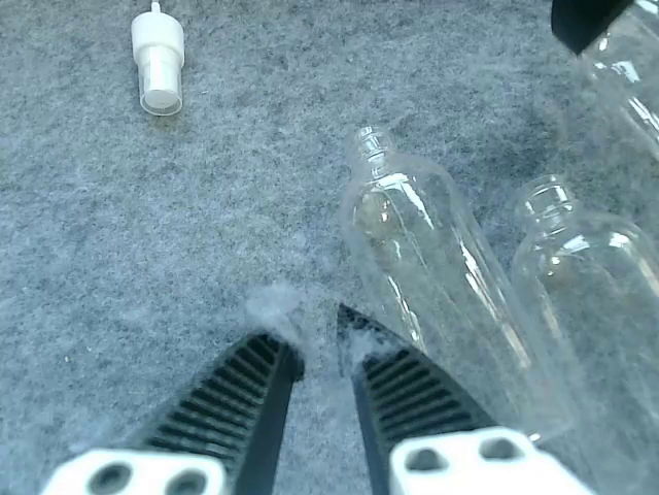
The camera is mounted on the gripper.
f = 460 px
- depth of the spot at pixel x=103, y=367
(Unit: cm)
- 17.0 centimetres.
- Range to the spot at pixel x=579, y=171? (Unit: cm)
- 18.1 centimetres.
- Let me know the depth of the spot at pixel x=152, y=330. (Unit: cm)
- 17.4 centimetres.
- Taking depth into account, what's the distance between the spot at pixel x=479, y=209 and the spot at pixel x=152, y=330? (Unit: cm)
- 13.1 centimetres.
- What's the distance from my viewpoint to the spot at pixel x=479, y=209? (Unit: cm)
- 17.9 centimetres.
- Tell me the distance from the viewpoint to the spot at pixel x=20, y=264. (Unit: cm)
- 19.1 centimetres.
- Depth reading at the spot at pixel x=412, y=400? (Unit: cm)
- 9.0 centimetres.
